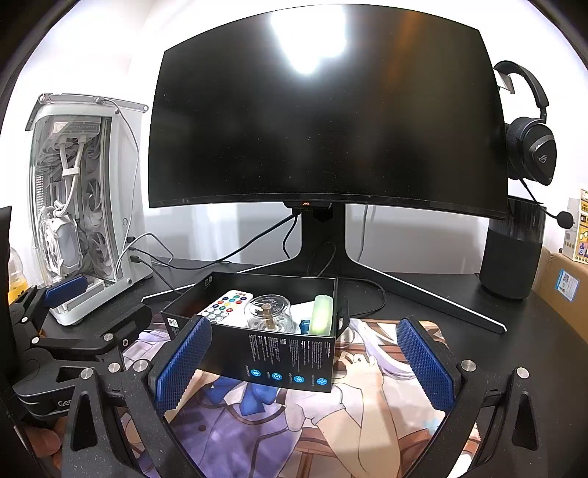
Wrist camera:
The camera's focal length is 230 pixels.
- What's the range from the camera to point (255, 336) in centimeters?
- Depth: 17.6 cm.
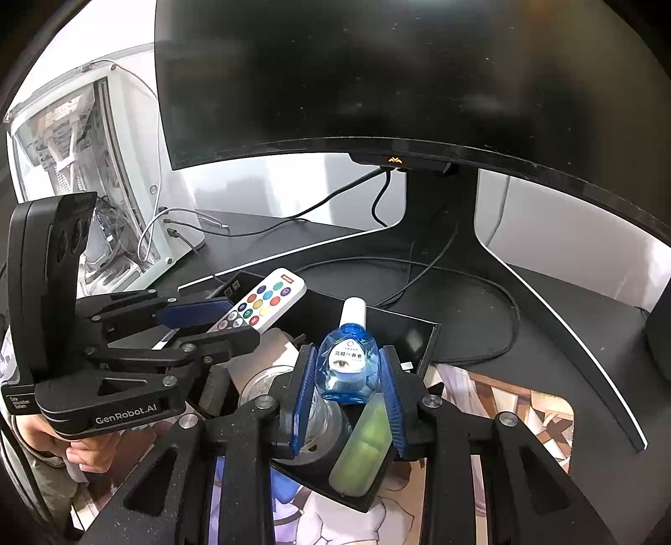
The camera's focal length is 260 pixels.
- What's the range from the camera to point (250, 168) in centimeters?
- Depth: 63.6 cm.
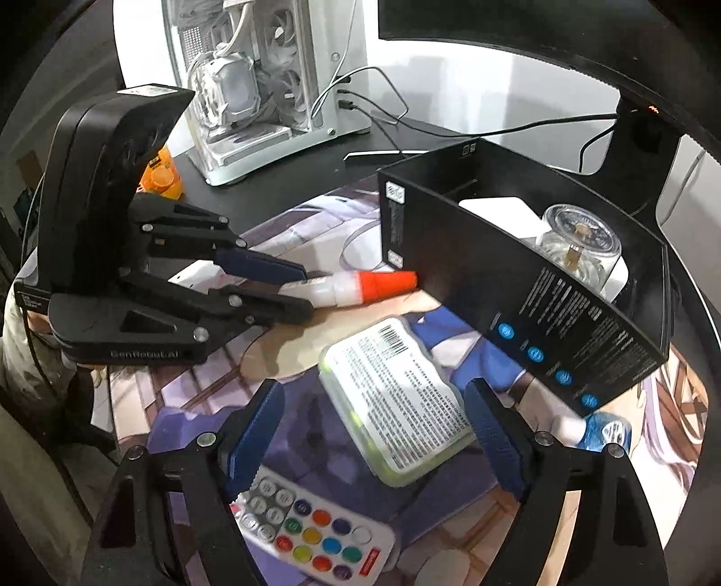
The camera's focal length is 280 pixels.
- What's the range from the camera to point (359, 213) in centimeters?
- Depth: 23.9 cm.
